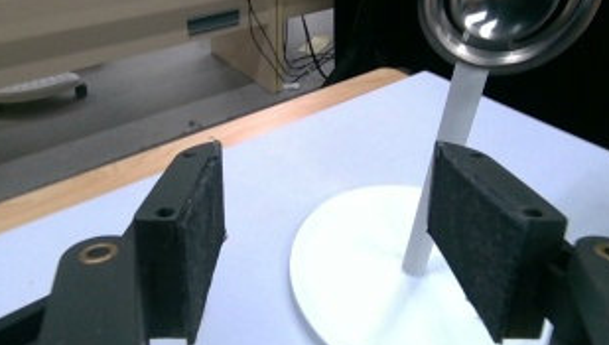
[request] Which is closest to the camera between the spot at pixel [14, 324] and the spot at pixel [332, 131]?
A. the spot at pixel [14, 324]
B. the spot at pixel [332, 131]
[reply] A.
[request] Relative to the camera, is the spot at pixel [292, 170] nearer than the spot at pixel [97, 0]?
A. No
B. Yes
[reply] B.
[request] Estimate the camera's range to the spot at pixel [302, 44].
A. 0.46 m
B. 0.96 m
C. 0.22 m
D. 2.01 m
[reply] D.
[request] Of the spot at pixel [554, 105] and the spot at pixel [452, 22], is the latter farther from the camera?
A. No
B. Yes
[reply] A.
